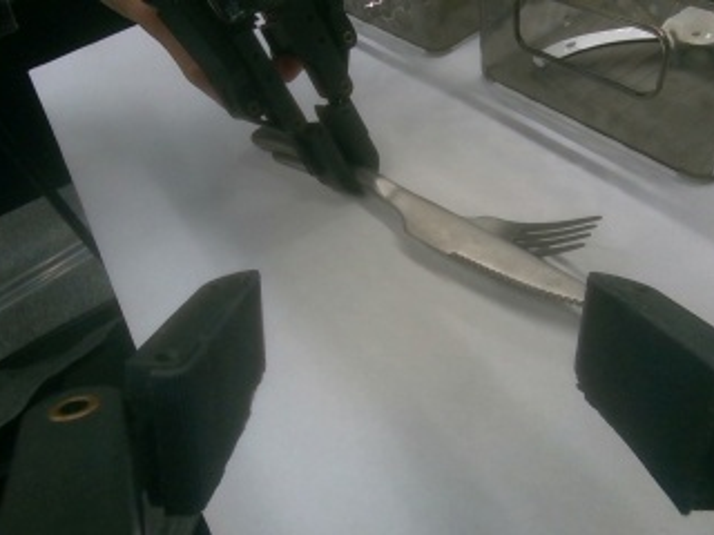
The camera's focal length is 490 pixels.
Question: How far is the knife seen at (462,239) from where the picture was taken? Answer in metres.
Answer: 0.209m from the camera.

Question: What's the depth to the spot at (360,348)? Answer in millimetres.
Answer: Depth: 199mm.

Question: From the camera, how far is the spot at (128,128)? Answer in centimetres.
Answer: The camera is 35.1cm from the spot at (128,128).

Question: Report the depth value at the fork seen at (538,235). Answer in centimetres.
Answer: 21.1cm or so.

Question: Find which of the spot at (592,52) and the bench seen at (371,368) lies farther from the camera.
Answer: The spot at (592,52), it's more distant.

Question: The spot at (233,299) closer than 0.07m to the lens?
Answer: no

